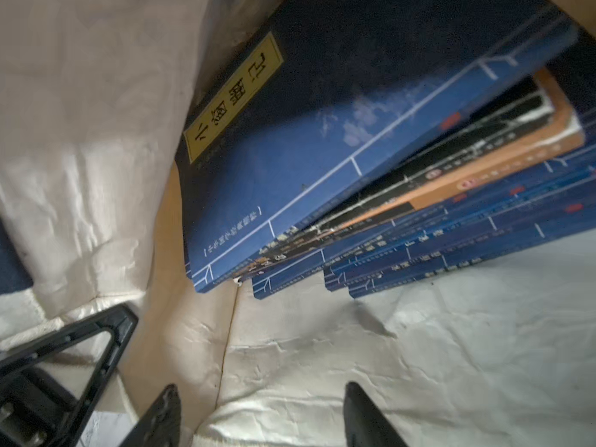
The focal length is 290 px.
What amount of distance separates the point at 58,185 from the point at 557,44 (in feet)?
0.55

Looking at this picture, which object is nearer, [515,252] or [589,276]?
[589,276]

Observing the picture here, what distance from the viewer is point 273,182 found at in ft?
0.52

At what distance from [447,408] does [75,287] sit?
199 mm

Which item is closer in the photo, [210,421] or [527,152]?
[527,152]

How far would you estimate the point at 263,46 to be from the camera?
0.621ft

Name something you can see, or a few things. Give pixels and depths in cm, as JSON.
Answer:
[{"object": "books", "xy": [369, 156], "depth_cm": 12.8}]

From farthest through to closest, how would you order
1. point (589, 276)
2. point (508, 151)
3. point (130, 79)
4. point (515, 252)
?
point (515, 252)
point (589, 276)
point (508, 151)
point (130, 79)

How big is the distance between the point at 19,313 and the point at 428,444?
0.21 metres

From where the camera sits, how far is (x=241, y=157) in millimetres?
177

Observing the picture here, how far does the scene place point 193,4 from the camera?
87mm

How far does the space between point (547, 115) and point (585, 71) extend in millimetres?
80

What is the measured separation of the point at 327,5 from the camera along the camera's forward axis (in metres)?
0.16

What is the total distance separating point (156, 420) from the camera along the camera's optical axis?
71mm

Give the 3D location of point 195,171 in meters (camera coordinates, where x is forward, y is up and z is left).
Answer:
(0.202, 0.035, 0.075)

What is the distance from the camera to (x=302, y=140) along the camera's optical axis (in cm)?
15.2

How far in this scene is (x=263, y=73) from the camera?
18.3 cm

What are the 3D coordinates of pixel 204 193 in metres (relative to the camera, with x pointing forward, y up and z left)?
(0.191, 0.019, 0.064)
